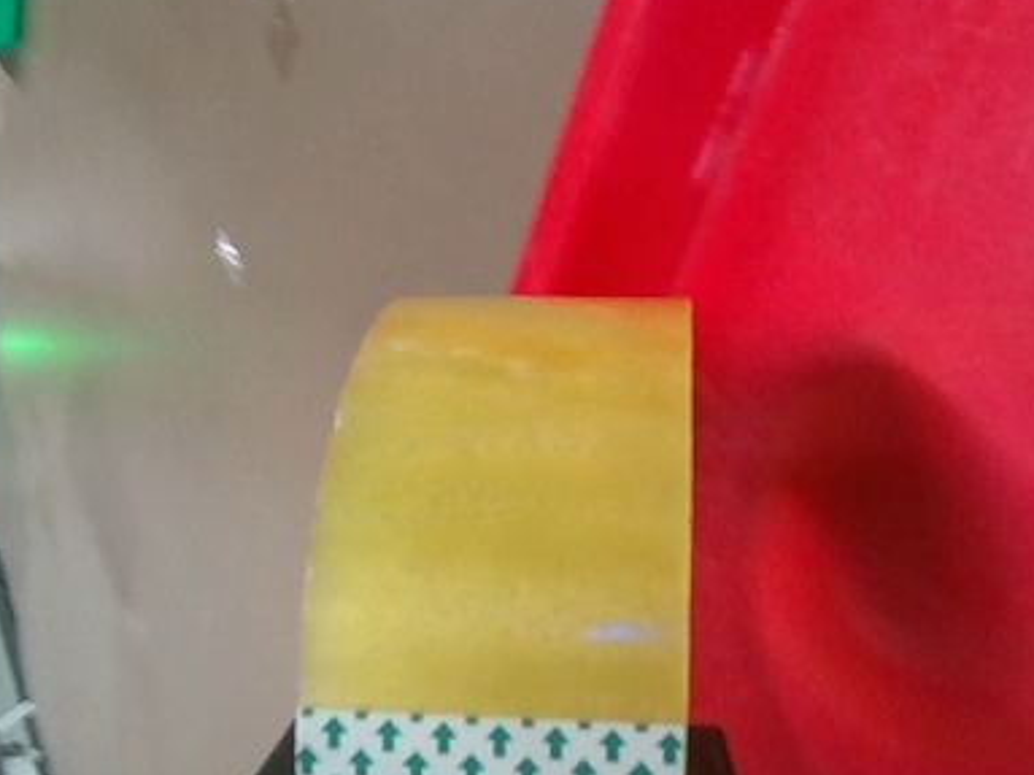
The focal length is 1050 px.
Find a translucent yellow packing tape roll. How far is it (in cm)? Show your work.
Position in the image: (495, 689)
Opposite edges: (303, 633), (687, 633)
Size in the image = 687 − 303 = 384 px
Real size ≈ 4.8 cm
Distance = focal length × real size / size in the image = 1050 × 4.8 / 384 = 13.1 cm
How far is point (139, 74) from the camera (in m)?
0.589
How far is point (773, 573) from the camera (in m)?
0.227
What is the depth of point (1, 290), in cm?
99.4
